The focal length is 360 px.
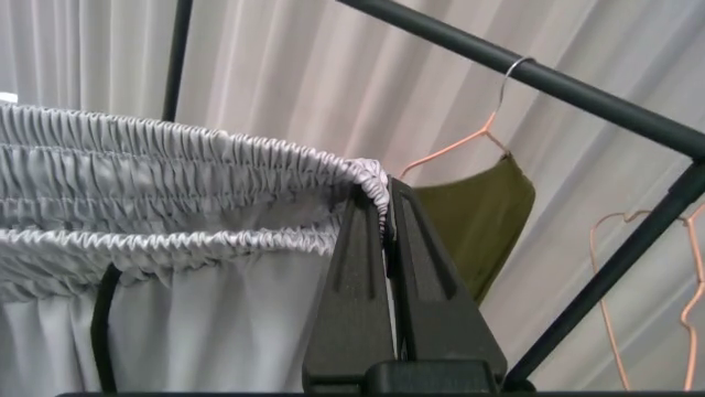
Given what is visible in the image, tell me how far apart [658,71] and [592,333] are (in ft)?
2.633

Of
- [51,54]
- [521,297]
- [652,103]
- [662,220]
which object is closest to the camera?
[662,220]

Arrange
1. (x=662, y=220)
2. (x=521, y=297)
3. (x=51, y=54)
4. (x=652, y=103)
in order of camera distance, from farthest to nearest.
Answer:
1. (x=51, y=54)
2. (x=521, y=297)
3. (x=652, y=103)
4. (x=662, y=220)

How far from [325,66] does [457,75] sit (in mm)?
462

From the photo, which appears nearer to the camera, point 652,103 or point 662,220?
point 662,220

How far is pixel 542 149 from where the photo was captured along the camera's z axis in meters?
1.063

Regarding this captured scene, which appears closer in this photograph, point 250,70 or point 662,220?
point 662,220

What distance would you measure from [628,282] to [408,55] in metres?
0.952

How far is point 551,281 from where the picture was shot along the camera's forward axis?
3.828 ft

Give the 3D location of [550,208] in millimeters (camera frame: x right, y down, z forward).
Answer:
(591, 35, 1090)

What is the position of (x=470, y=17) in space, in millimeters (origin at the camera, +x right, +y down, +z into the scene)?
(326, -504, 1009)

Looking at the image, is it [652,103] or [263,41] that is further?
[263,41]

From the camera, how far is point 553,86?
41.2 centimetres

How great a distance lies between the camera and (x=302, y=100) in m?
1.353

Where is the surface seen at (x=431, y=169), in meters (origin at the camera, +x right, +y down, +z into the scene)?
(0.257, -0.094, 1.208)

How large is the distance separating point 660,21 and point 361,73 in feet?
2.639

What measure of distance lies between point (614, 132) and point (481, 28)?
462 mm

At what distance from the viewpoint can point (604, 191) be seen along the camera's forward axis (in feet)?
3.426

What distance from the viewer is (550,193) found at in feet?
3.538

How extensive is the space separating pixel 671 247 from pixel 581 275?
0.239m

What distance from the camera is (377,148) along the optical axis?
4.202ft

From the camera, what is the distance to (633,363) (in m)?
1.129

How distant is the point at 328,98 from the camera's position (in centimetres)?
130.6
